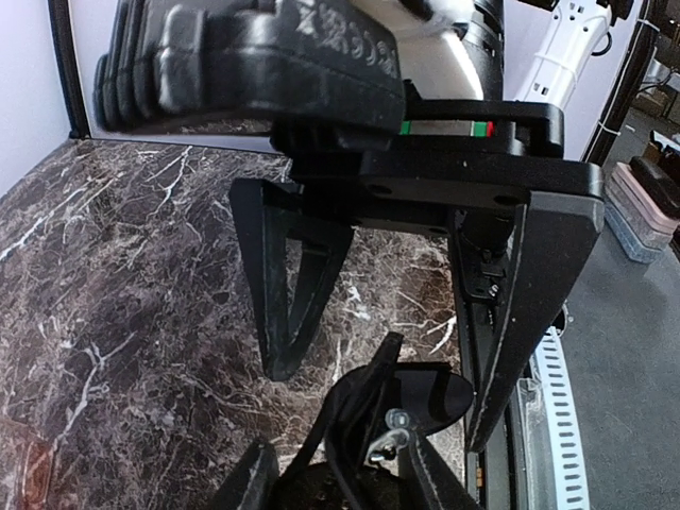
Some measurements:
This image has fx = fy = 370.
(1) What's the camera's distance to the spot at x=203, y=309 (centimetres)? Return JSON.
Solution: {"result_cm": 34.0}
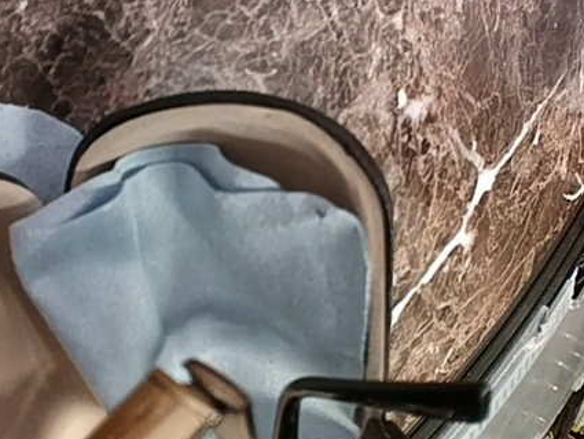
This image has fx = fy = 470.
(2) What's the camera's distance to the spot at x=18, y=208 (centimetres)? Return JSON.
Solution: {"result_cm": 7.4}
